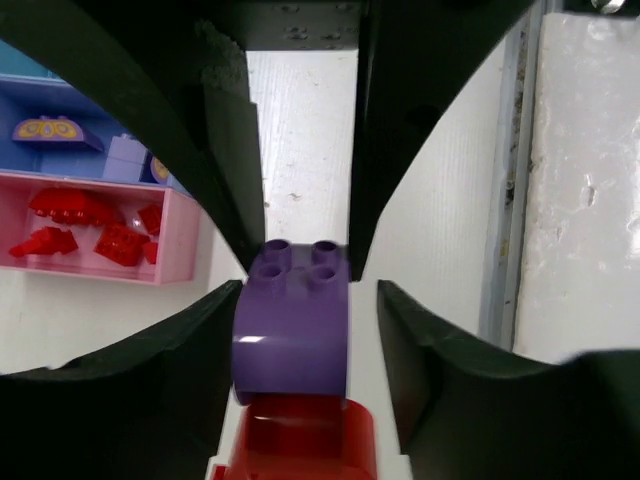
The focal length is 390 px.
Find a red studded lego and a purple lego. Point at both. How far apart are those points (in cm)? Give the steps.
Red studded lego: at (47, 240), depth ≈ 32.6 cm
Purple lego: at (292, 309), depth ≈ 11.0 cm
Gap across the image ≈ 22.5 cm
Depth gap = 32.6 - 11.0 = 21.6 cm
Straight-line distance = sqrt(gap across the image^2 + depth gap^2) = sqrt(22.5^2 + 21.6^2) = 31.2 cm
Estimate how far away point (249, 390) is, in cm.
10.8
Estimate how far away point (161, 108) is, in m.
0.076
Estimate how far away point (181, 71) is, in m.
0.077
